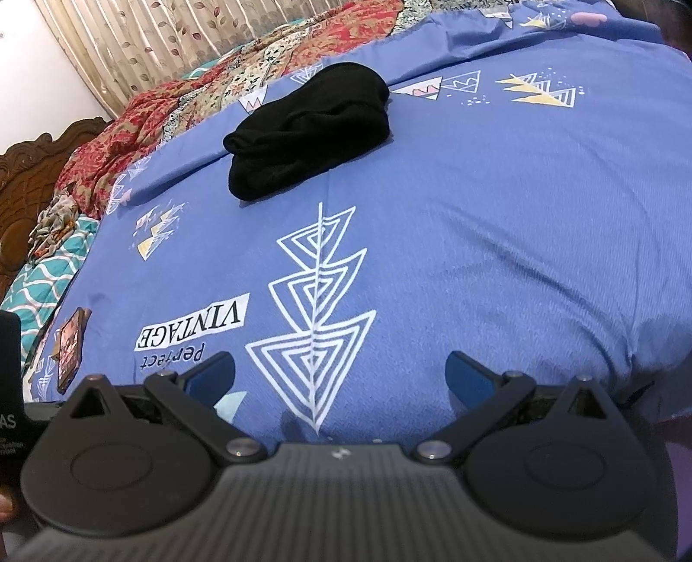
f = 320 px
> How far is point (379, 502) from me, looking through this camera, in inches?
About 1.7 inches from the camera.
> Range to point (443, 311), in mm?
Its depth is about 146 millimetres.
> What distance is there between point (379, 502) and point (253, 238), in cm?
Looks like 25.2 centimetres.
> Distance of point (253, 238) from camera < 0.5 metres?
yes
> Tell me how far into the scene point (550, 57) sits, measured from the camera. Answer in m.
I'd estimate 0.264 metres.
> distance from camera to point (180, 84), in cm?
Approximately 94.5 centimetres.
